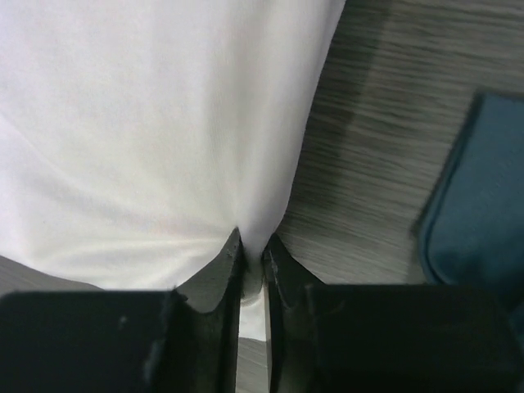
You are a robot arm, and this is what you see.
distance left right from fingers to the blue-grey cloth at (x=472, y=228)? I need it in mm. right: 85
